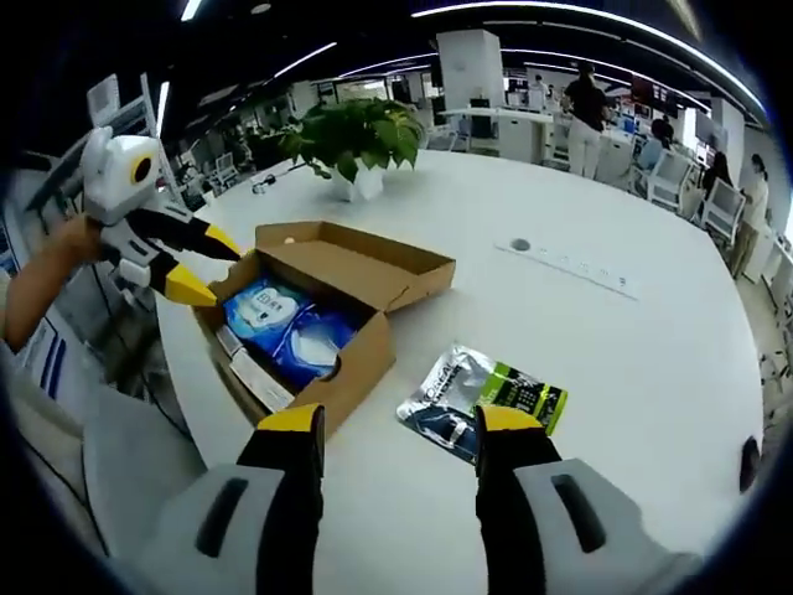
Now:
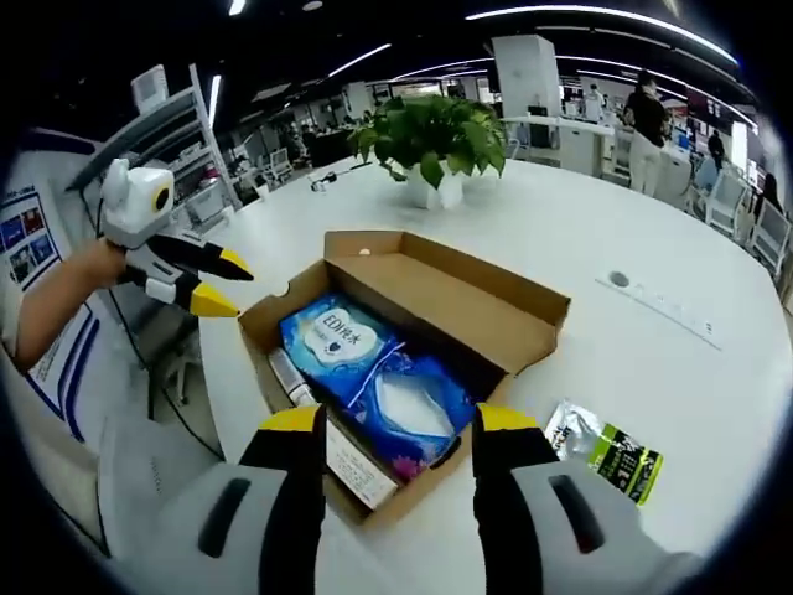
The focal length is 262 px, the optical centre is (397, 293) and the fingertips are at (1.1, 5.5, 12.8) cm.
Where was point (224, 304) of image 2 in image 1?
[196, 289]
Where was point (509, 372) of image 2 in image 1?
[380, 310]
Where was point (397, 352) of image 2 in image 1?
[309, 313]
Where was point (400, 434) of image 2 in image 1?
[306, 366]
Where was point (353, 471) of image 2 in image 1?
[272, 396]
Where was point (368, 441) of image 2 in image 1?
[283, 375]
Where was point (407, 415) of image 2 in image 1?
[311, 354]
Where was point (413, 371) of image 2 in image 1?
[319, 323]
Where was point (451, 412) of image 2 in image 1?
[343, 348]
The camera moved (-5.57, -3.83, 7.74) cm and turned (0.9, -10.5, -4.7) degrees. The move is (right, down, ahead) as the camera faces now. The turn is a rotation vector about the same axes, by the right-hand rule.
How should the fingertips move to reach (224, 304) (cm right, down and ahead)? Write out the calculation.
In image 1: (196, 289)
Lens distortion: too large to triangulate
Depth by eye ≈ 20.1 cm
Right of the camera ≈ -15.7 cm
Down from the camera ≈ 1.0 cm
From the fingertips = (right, down, depth) - fingertips = (-15.7, 1.0, 20.1) - (1.1, 5.5, 12.8) = (-16.8, -4.5, 7.3) cm
If I closed now, would that point be between the fingertips? no
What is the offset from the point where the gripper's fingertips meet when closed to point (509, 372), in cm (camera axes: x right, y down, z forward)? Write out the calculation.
In image 1: (380, 310)
Lens distortion: too large to triangulate
Depth by eye ≈ 17.4 cm
Right of the camera ≈ 8.3 cm
Down from the camera ≈ 5.9 cm
From the fingertips = (right, down, depth) - fingertips = (8.3, 5.9, 17.4) - (1.1, 5.5, 12.8) = (7.2, 0.4, 4.6) cm
If I closed now, would that point be between the fingertips? no
